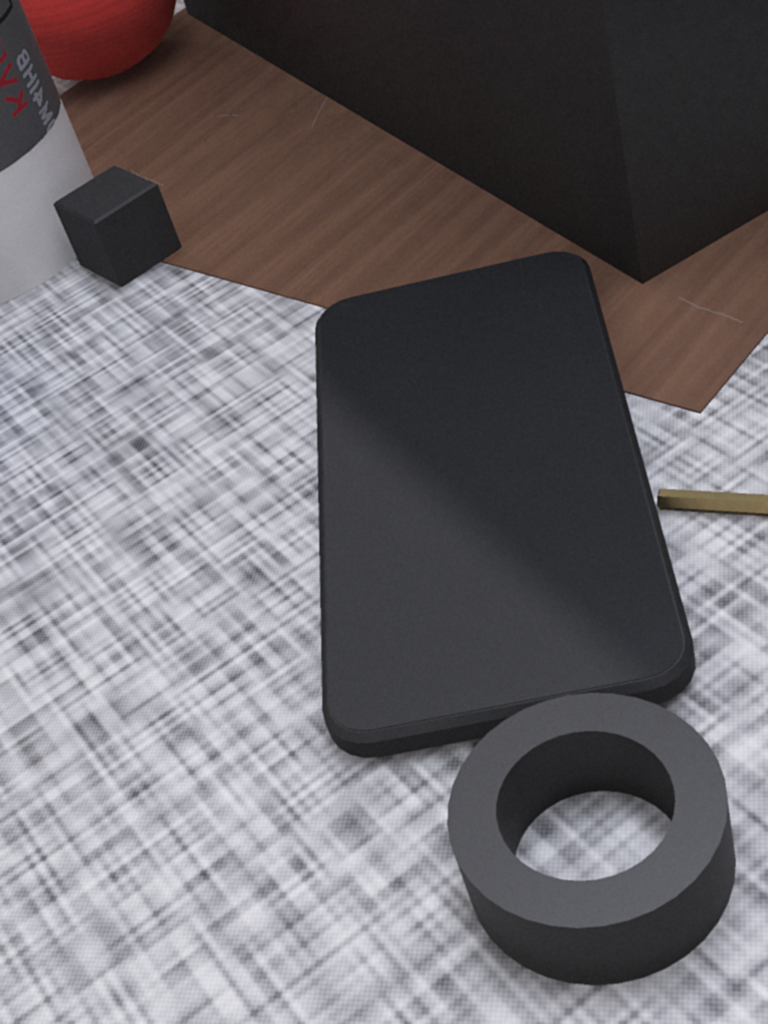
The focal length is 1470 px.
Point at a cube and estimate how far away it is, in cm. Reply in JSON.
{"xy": [118, 225], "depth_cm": 45.5}
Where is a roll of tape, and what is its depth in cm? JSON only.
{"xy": [623, 906], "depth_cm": 24.5}
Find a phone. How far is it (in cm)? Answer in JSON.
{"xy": [483, 511], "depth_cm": 33.8}
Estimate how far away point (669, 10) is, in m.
0.360
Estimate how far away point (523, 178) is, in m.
0.430
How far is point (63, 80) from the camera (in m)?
0.597
